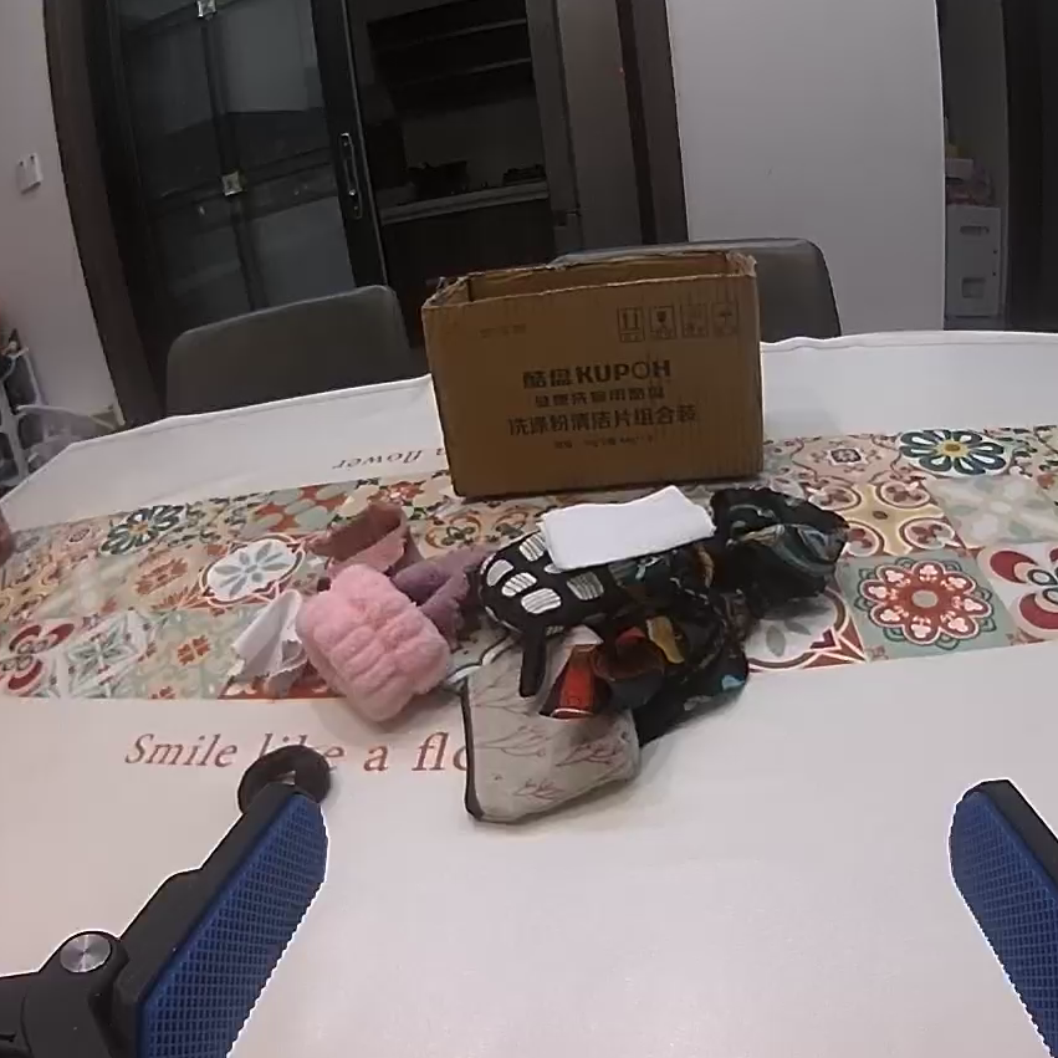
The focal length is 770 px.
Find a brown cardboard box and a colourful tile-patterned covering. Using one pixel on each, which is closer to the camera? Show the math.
Brown cardboard box: pixel (601, 373), depth ≈ 51.5 cm
Colourful tile-patterned covering: pixel (1001, 536), depth ≈ 46.2 cm
Comparison: 46.2 < 51.5
Closer: colourful tile-patterned covering
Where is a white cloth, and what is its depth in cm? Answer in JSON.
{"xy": [684, 1047], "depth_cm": 22.1}
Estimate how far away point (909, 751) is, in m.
0.323
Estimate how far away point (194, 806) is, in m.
0.327
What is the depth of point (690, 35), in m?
1.316
